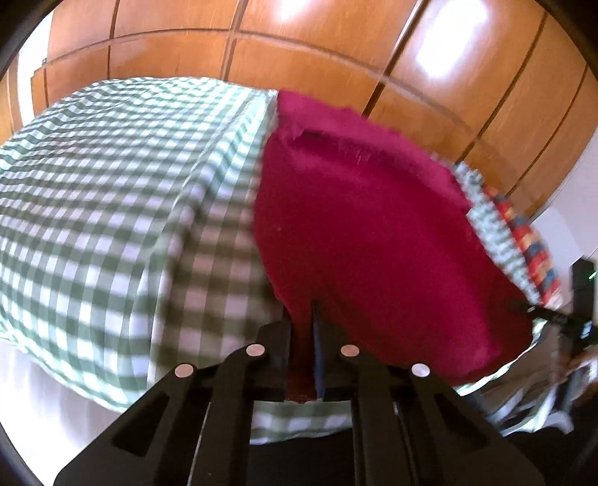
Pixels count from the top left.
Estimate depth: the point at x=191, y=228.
17.2cm

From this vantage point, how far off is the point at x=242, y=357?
7.2cm

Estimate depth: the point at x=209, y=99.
35.0cm

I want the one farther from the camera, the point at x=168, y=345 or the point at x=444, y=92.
the point at x=444, y=92

